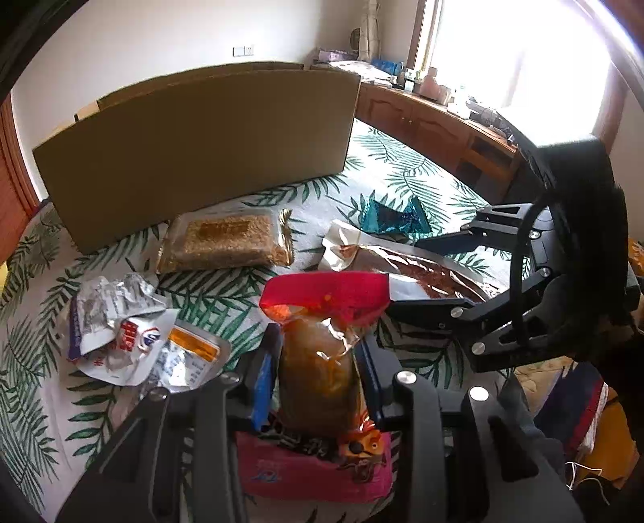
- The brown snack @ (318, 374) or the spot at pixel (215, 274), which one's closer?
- the brown snack @ (318, 374)
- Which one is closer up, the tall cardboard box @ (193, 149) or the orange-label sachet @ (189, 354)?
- the orange-label sachet
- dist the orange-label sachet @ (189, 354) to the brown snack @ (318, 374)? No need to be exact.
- 79 mm
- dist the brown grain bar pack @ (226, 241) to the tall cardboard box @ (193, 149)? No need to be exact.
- 86 mm
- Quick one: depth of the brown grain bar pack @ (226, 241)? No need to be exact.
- 167 mm
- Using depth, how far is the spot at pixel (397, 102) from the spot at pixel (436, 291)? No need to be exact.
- 1506 mm
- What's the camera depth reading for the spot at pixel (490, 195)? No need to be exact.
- 992 mm
